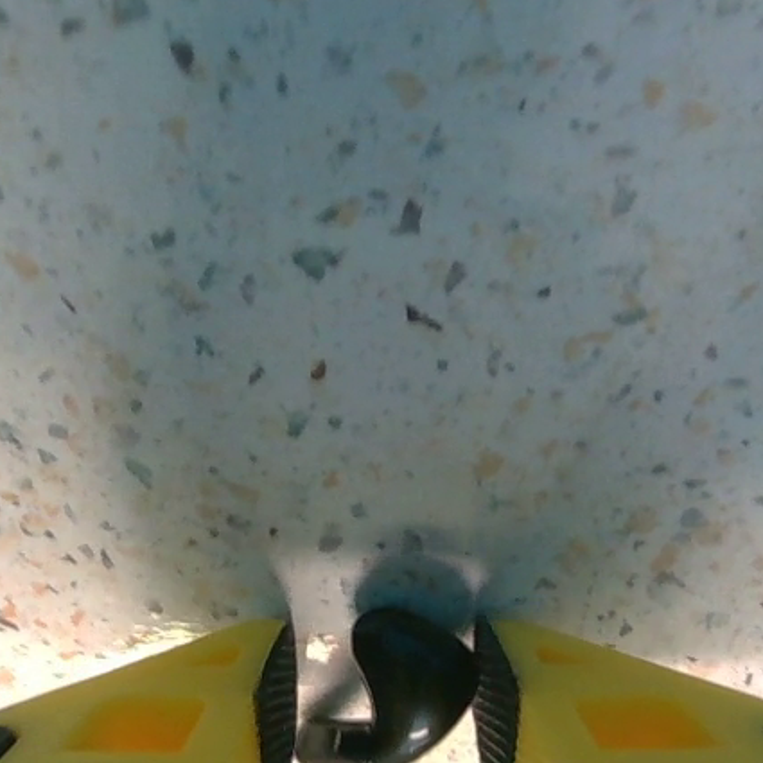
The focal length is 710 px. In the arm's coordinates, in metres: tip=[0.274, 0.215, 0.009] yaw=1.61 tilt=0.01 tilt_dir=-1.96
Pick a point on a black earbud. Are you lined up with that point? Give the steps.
Black earbud: pixel (404, 681)
Going straight down, the gripper lands at: (384, 654)
Offset right in the picture ~ 0.003 m
Offset up in the picture ~ 0.002 m
Picture right, in the arm's axes = (cos(yaw), sin(yaw)) = (cos(1.61), sin(1.61)) = (-0.039, 0.999)
Picture up, in the arm's axes = (-sin(yaw), cos(yaw)) = (-0.999, -0.039)
Move = offset right * picture right + offset up * picture up = 0.003 * (-0.039, 0.999) + 0.002 * (-0.999, -0.039) = (-0.002, 0.003) m
Target = tip + move = (0.274, 0.215) + (-0.002, 0.003) = (0.272, 0.218) m
Distance to move = sqrt((-0.002)**2 + 0.003**2) = 0.004 m
Lined up (within 0.02 m)? 0.004 < 0.02, so yes
